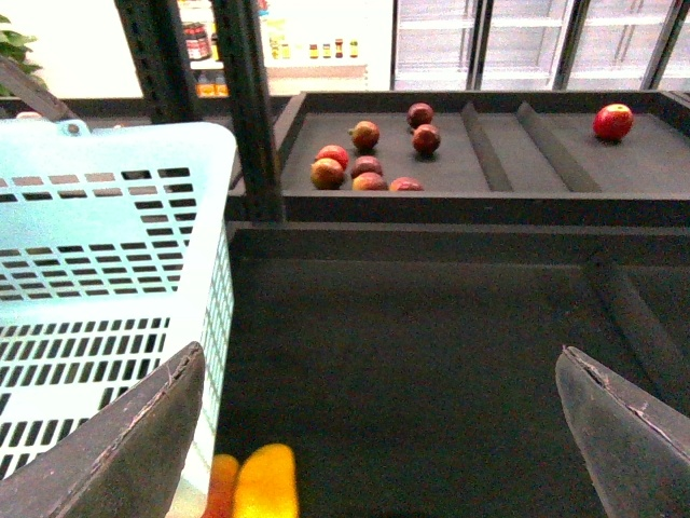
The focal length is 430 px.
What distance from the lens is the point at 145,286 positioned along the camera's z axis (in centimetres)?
44.8

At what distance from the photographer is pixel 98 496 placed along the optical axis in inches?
2.51

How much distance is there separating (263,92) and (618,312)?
0.60m

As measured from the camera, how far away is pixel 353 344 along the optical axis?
24.65 inches

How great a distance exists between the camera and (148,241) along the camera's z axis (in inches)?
16.07

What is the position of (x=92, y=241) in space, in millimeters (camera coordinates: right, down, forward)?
(-242, -22, 408)

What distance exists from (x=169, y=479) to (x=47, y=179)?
37.0 cm

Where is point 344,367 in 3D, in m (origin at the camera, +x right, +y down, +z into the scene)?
(-0.001, 0.142, 0.594)

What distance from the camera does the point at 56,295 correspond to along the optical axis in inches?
17.77

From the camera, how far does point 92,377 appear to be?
0.40 metres

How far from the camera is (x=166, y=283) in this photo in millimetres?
448

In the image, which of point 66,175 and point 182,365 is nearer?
point 182,365

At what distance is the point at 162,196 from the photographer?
14.66 inches

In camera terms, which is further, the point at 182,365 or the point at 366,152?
the point at 366,152

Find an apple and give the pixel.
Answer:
[613,121]

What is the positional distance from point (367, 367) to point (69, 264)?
38.3 cm

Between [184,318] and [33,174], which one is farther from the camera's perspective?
[33,174]

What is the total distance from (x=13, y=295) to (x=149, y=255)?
167 mm
